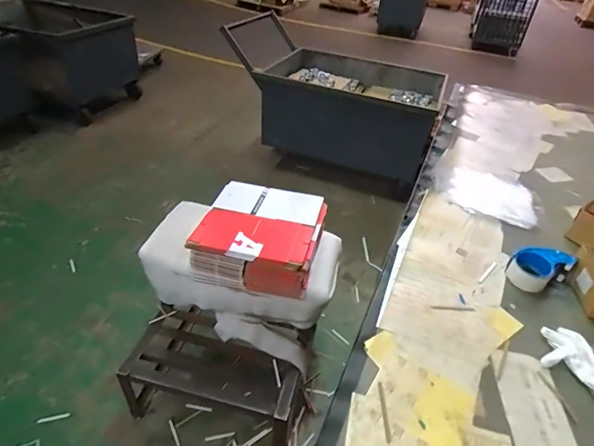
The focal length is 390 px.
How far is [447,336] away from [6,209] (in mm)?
2503

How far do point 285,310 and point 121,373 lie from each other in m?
0.532

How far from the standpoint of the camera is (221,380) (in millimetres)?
1457

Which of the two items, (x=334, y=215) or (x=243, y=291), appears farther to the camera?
(x=334, y=215)

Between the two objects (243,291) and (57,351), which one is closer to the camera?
(243,291)

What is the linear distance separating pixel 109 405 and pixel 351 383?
1095 millimetres

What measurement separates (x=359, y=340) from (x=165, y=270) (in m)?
0.743

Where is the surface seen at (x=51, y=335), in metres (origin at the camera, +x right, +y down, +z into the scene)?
(-0.970, 0.446, 1.583)

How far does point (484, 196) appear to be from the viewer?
1.130 metres

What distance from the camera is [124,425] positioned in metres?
1.372

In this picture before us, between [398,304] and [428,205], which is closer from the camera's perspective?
[398,304]

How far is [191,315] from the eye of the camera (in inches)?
62.36

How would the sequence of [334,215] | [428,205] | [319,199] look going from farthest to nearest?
[334,215] → [319,199] → [428,205]

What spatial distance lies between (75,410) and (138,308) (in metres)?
0.431

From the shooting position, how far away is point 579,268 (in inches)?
33.91

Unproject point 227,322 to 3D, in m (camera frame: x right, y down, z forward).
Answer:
(-0.225, 0.322, 1.283)

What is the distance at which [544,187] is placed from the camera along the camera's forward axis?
1.196 meters

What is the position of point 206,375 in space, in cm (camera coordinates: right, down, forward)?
(-33.1, 56.2, 146.1)

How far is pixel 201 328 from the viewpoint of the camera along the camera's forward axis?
1.559 meters

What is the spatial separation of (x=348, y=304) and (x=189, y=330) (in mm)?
693

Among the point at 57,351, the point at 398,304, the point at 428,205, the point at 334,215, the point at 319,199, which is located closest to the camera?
the point at 398,304

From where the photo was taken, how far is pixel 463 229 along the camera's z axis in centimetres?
102.4

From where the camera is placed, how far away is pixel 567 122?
5.437 feet
